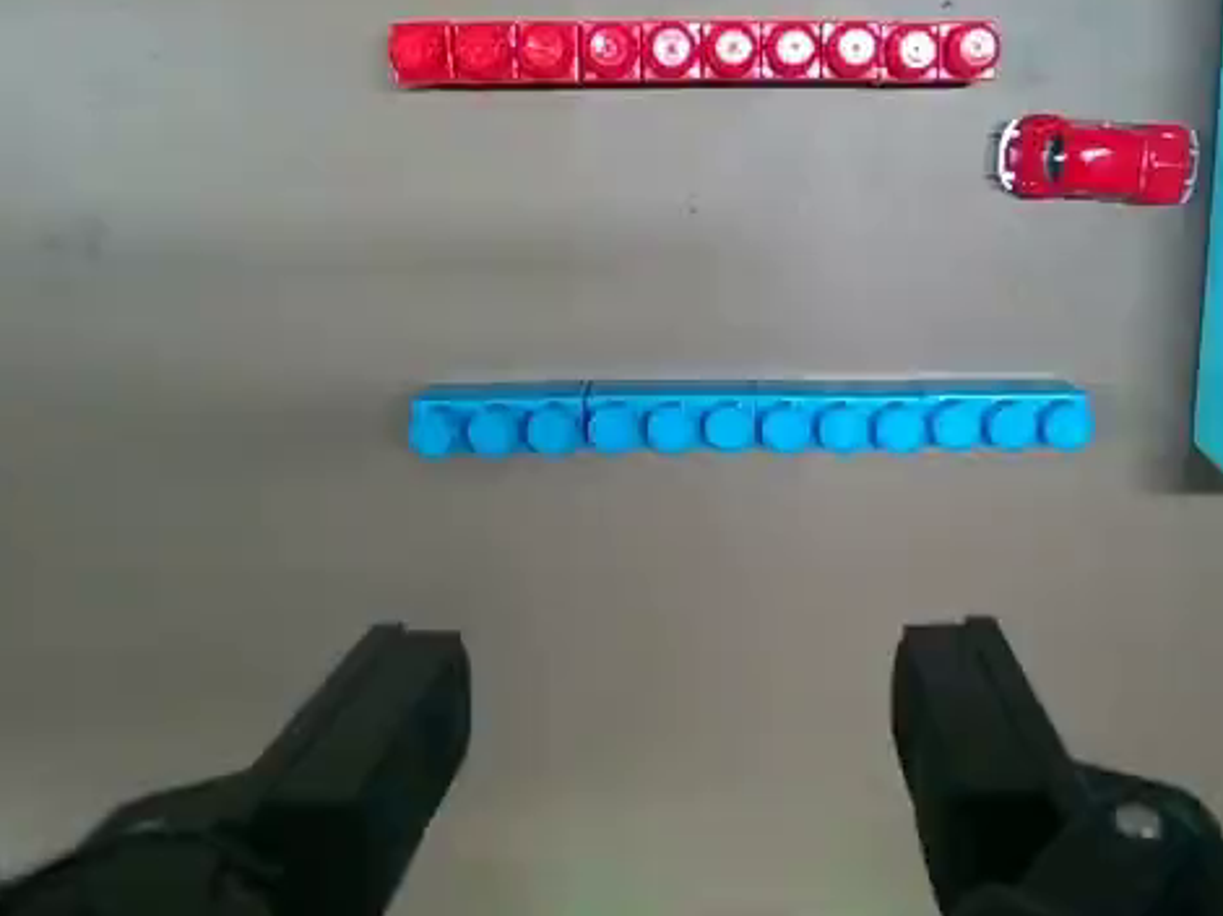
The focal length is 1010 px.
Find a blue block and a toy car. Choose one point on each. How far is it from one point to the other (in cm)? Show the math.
Blue block: at (552, 420), depth: about 53.9 cm
Toy car: at (1049, 160), depth: about 55.1 cm
Gap across the image: about 30.4 cm
Depth gap = 55.1 - 53.9 = 1.2 cm
Total distance = sqrt(gap across the image^2 + depth gap^2) = sqrt(30.4^2 + 1.2^2) = 30.4 cm
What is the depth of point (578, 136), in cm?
56.1
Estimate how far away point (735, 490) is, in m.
0.606
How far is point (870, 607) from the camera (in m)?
0.626
